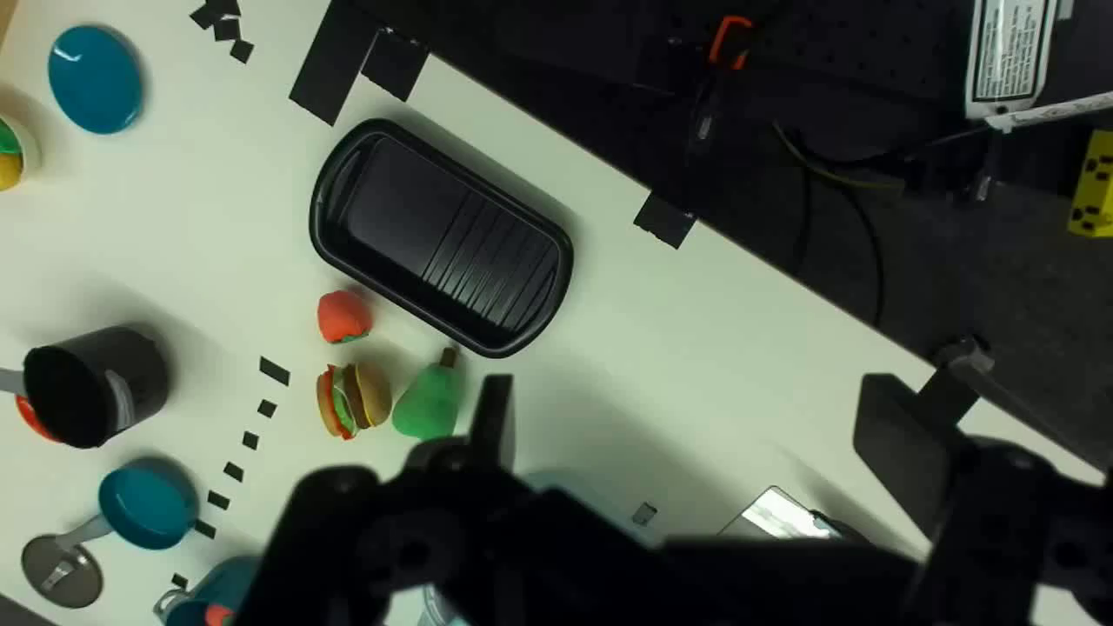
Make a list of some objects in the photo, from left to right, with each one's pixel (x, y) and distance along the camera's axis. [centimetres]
1. white bowl: [30, 154]; 66.4 cm
2. black cup: [86, 389]; 65.5 cm
3. blue plate: [95, 79]; 64.2 cm
4. blue toy pan: [151, 504]; 80.1 cm
5. red toy tomato: [343, 316]; 64.7 cm
6. toy hamburger: [352, 399]; 65.8 cm
7. black rectangular tray: [404, 220]; 64.6 cm
8. green toy pear: [428, 409]; 64.2 cm

